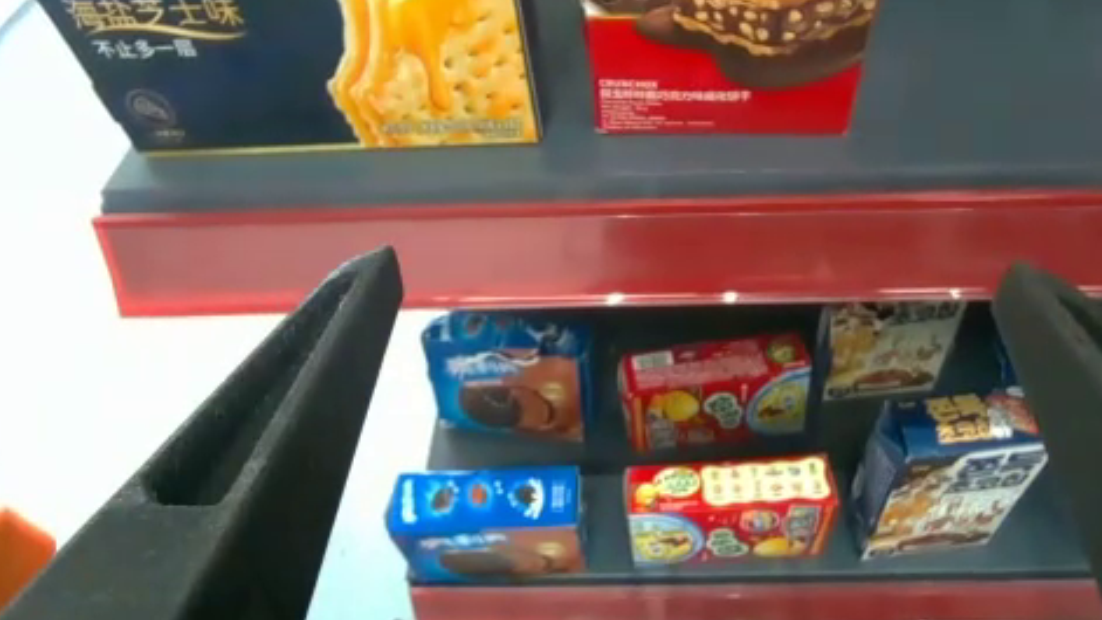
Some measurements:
The longest measurement of the orange box near (717, 511) is around 14.5 cm.
